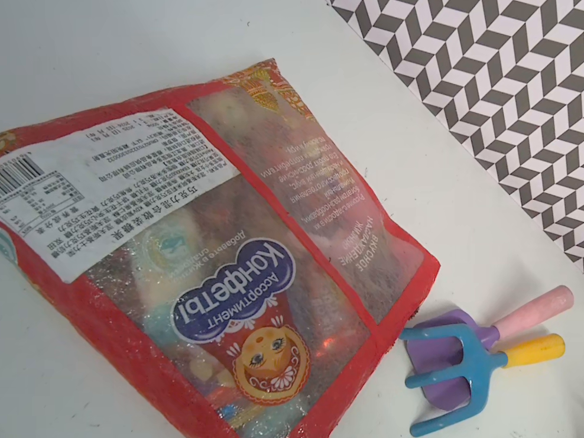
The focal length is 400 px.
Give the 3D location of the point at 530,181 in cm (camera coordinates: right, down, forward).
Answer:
(32.6, -5.0, 48.3)

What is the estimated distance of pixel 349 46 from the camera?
50.7 centimetres

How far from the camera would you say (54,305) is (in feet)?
0.835

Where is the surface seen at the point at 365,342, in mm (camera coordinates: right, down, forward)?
(52, 83, 279)

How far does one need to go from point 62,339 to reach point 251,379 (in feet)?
0.311

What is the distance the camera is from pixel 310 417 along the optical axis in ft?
0.795

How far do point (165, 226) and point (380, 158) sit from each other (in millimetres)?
248

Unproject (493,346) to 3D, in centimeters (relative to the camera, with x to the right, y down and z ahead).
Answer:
(20.2, 12.5, 36.6)

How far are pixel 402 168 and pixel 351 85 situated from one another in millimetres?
111

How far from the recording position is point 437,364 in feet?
1.050

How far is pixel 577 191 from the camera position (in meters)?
0.452

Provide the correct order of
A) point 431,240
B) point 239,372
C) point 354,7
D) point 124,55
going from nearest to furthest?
point 239,372, point 124,55, point 431,240, point 354,7

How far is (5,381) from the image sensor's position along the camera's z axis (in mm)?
239

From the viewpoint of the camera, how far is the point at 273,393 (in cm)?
24.1

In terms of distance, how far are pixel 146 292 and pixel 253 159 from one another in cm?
11.2

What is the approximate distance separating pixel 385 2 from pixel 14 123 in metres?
0.369

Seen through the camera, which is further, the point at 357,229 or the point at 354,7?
the point at 354,7

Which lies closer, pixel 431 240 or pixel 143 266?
pixel 143 266

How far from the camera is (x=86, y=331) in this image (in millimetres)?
248

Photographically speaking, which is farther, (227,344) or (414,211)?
(414,211)

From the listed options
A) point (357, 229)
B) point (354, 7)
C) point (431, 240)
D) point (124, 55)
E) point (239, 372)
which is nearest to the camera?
point (239, 372)

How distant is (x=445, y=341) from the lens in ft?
1.085

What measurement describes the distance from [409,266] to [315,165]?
112 millimetres
